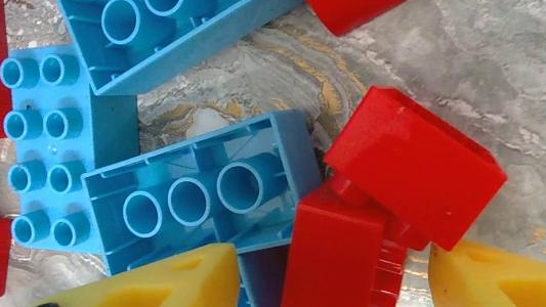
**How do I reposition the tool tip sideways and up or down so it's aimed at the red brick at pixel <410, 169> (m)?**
Right 0.015 meters and up 0.027 meters

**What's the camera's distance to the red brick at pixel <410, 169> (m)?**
Roughly 0.080 meters

